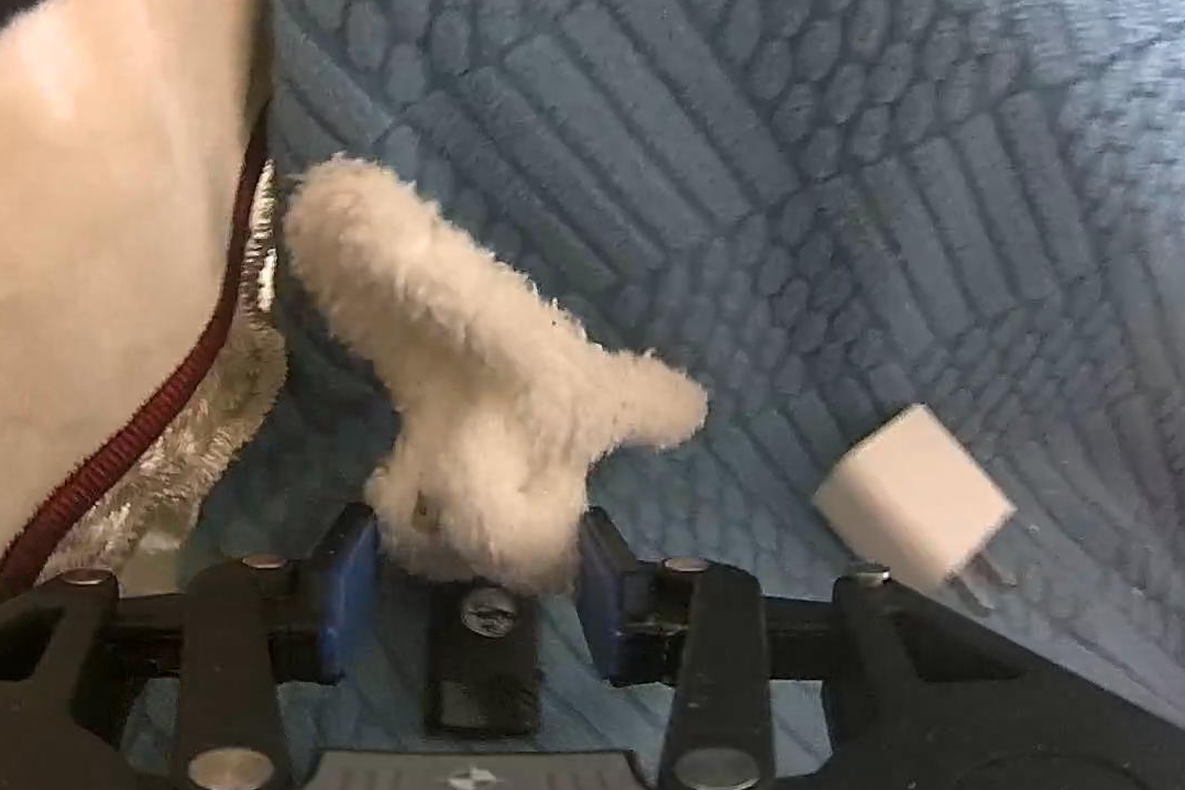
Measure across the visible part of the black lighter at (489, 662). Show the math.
True span ≈ 2.5 cm
Edge pixels: (425, 660), (539, 664)
Span in pixels = √((539 - 425)² + (664 - 660)²) = 114 px
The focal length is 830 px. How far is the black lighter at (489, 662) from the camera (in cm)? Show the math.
Depth = focal length · true span / span in pixels = 830 · 2.5 / 114 = 18.2 cm
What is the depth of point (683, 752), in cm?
6.4
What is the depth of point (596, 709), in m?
0.170
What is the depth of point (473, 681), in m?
0.166
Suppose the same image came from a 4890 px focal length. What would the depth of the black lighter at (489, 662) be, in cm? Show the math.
Depth = focal length · true span / span in pixels = 4890 · 2.5 / 114 = 107.2 cm
